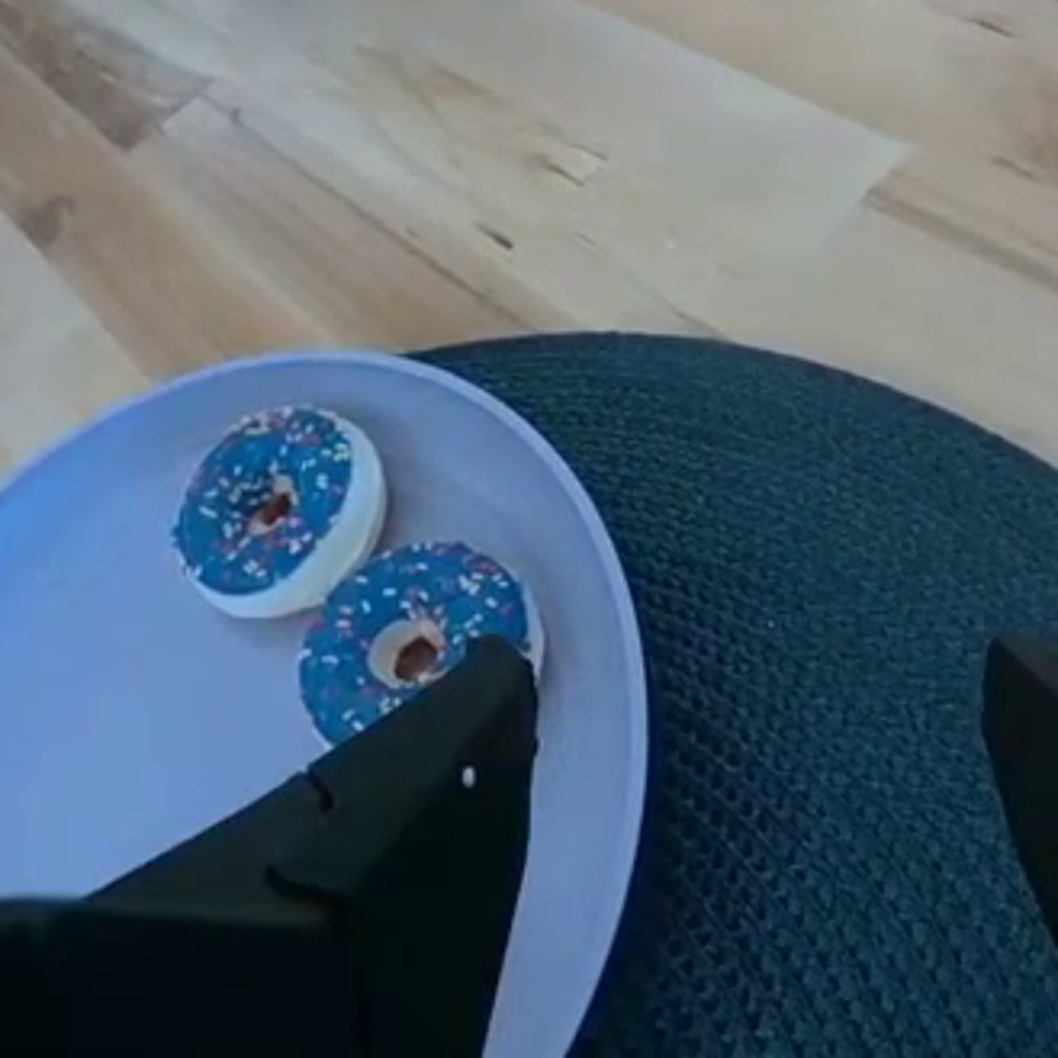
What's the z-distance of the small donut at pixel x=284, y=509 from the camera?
22.5 centimeters
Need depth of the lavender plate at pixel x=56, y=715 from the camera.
23.5 centimeters
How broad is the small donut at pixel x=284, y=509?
4.8 centimeters
